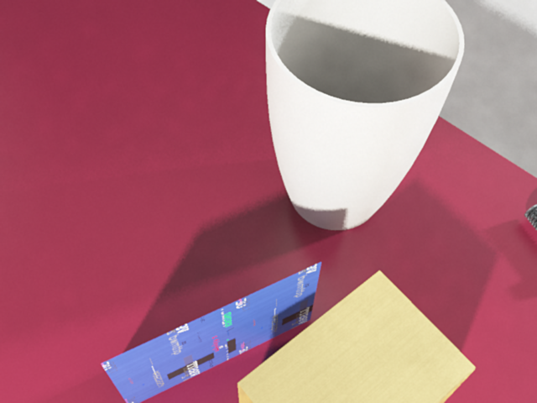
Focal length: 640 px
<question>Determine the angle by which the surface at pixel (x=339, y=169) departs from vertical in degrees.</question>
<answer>4</answer>
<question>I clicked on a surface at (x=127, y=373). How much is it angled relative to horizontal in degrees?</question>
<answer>90</answer>
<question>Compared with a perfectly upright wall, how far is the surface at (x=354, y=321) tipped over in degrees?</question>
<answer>90</answer>
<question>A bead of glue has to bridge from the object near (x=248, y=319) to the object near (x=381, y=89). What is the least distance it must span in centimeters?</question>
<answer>3</answer>
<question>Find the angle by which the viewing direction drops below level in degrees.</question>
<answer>58</answer>
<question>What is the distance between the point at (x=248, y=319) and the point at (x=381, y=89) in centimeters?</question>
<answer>13</answer>
